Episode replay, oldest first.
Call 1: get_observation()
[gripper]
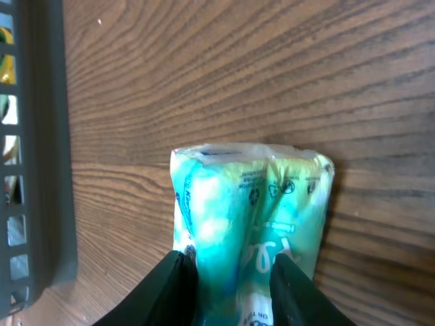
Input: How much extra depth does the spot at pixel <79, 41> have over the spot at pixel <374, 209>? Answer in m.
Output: 0.186
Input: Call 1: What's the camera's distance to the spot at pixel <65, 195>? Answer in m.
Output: 0.308
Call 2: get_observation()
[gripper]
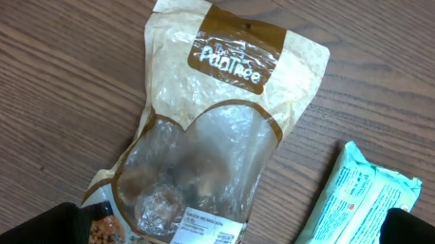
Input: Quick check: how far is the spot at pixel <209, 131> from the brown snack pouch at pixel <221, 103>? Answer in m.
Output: 0.025
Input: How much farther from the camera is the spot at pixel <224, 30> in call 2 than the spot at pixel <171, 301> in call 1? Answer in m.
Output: 0.171
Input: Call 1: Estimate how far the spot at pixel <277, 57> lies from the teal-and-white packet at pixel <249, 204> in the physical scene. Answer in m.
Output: 0.069
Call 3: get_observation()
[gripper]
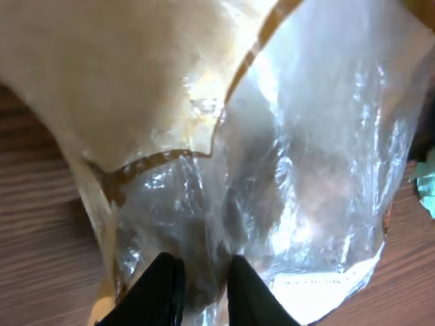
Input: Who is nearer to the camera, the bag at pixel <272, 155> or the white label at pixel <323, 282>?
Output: bag
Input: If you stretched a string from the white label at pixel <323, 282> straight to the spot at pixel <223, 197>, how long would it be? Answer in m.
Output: 0.068
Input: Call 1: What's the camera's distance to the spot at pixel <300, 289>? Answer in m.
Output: 0.068
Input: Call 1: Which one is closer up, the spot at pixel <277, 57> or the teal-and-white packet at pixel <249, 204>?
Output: teal-and-white packet at pixel <249, 204>
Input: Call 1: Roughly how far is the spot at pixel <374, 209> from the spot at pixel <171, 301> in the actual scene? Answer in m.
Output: 0.070
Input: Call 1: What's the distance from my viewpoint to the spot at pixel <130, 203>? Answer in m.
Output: 0.222
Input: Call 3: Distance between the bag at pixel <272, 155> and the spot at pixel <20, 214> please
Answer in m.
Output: 0.095
